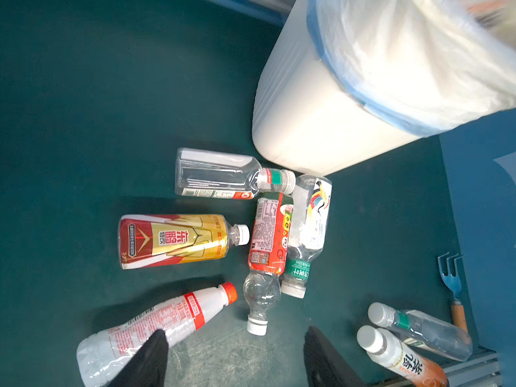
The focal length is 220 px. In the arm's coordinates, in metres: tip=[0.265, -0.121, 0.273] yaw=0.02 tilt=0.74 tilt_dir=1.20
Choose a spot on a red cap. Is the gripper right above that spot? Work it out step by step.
Red cap: at (231, 291)
Where the gripper would land: (176, 278)
Offset right in the picture ~ 0.078 m
Offset up in the picture ~ -0.018 m
Picture right, in the arm's axes = (cos(yaw), sin(yaw)) = (cos(0.02), sin(0.02)) = (1.000, 0.020)
Picture up, in the arm's axes = (-sin(yaw), cos(yaw)) = (-0.020, 1.000)
Move = offset right * picture right + offset up * picture up = 0.078 * (1.000, 0.020) + (-0.018) * (-0.020, 1.000) = (0.078, -0.016) m
New position = tip + move = (0.265, -0.121) + (0.078, -0.016) = (0.343, -0.137) m
Distance to move = sqrt(0.078**2 + (-0.016)**2) = 0.080 m
Lined up (within 0.02 m)? 0.080 >= 0.02, so no
